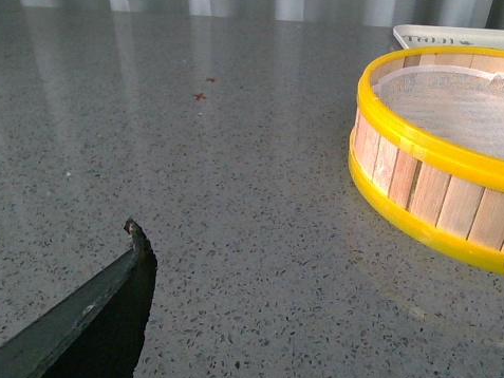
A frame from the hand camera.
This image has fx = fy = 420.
Operator check: the steamer basket @ [465, 201] left or right of TCP?
(A) right
(B) left
Answer: A
Project the fingertip-to-steamer basket @ [465, 201] vector onto the approach axis: how long is it?
(A) 0.108 metres
(B) 0.160 metres
Answer: A
